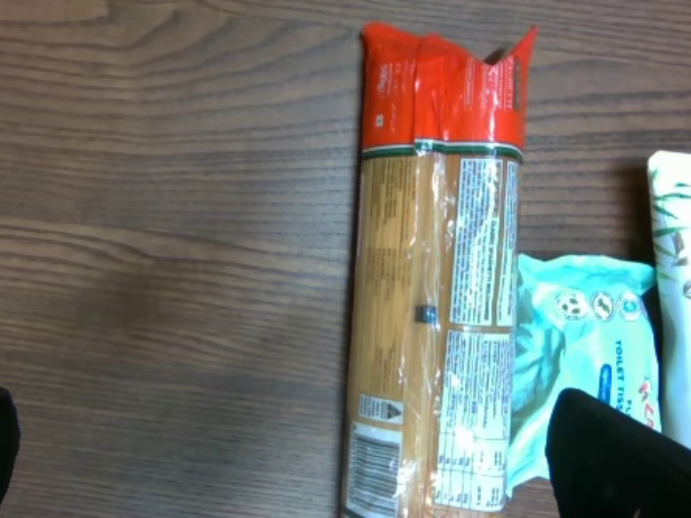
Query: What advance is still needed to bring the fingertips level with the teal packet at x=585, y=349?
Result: Around 123 mm
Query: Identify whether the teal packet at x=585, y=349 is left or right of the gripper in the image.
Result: Right
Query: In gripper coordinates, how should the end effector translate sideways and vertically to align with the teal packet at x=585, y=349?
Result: 151 mm right, then 81 mm down
